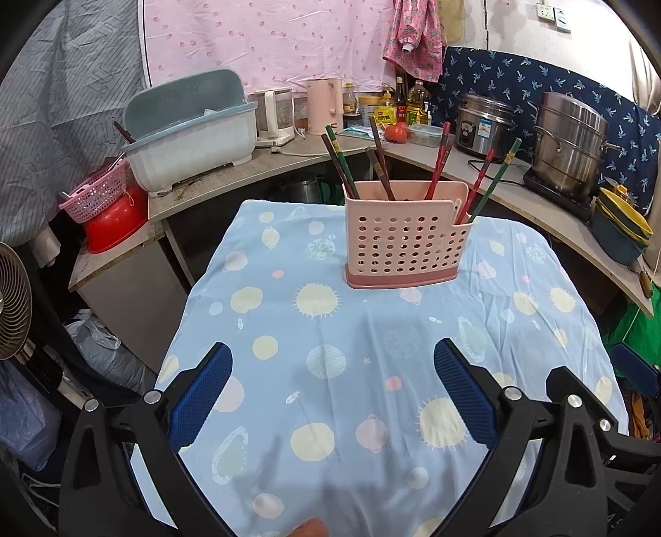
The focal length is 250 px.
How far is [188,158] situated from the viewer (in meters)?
0.562

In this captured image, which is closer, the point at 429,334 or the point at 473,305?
the point at 429,334

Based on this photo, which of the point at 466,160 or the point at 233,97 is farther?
the point at 466,160

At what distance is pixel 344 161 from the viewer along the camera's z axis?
1.019 ft

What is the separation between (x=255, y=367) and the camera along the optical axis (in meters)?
0.285

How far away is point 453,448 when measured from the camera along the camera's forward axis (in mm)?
196

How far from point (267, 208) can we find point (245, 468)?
0.496 m

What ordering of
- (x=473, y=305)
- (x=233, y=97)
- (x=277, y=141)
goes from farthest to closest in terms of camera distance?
(x=277, y=141) > (x=233, y=97) > (x=473, y=305)

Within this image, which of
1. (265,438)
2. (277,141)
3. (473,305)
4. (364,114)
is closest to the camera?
(265,438)

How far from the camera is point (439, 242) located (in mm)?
336

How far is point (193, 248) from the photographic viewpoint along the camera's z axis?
0.901 metres

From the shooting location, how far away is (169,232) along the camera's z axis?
0.580 meters

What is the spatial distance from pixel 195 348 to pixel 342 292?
0.230 m

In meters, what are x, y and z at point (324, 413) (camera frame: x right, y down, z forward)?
(-0.007, 0.157, 0.244)

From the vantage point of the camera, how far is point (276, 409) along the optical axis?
0.808 feet

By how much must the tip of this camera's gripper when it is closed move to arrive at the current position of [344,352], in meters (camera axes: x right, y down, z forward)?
(0.017, 0.068, 0.172)

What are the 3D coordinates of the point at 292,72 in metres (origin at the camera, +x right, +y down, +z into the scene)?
(-0.156, -0.796, 0.803)

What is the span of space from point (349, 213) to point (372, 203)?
0.034 metres

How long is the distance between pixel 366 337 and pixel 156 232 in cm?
61.6

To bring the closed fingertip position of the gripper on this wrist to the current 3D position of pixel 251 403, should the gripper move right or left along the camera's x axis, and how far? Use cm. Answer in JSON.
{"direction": "left", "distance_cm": 8.9}

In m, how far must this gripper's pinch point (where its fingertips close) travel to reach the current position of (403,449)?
0.184

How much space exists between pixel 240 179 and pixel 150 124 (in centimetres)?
40.9

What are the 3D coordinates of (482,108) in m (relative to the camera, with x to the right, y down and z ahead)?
(0.577, -0.608, 0.696)

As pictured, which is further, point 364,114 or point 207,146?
point 364,114

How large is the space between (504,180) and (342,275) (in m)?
0.666

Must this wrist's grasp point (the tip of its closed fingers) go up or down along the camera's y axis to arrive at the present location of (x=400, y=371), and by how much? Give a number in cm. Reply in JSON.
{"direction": "down", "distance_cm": 8.7}

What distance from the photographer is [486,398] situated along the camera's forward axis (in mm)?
64
